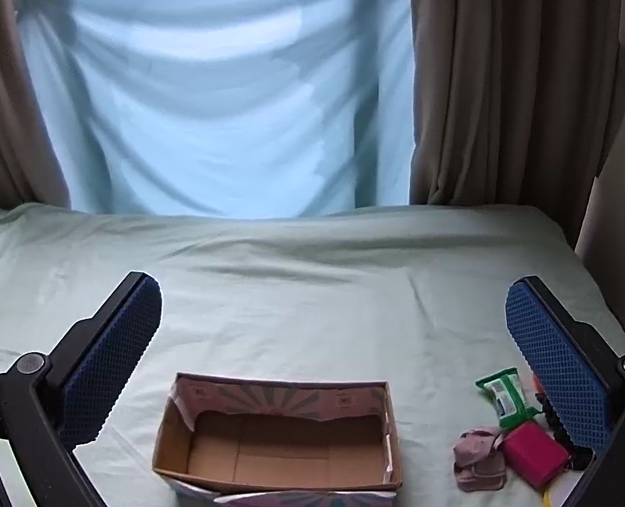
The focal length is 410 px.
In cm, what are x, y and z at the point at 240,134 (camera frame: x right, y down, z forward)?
(-20.1, -32.1, 107.8)

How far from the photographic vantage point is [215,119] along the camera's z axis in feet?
3.47

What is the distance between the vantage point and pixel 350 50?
951 mm

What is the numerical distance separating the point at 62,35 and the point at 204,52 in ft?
1.61

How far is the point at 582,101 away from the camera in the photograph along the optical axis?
82.2 cm

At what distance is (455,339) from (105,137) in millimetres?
1100

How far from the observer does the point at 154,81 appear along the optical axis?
1005 mm

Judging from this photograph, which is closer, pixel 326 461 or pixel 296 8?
pixel 326 461

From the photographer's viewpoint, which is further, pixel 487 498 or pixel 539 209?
pixel 539 209

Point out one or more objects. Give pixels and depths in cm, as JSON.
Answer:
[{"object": "empty cardboard box", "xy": [279, 443], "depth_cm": 58.6}, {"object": "pale green bed sheet", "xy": [302, 286], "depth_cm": 88.7}, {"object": "light blue cloth", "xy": [216, 99], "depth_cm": 102.8}]

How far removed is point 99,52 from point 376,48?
31.24 inches

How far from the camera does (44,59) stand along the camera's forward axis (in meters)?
0.97

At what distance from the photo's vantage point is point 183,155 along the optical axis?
44.02 inches

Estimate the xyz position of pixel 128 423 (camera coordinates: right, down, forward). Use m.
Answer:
(-0.308, 0.301, 0.606)

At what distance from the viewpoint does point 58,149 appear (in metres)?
1.10

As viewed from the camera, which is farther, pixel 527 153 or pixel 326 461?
pixel 527 153

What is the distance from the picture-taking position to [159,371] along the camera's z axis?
2.315ft

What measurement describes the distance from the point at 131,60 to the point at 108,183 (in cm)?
41.8
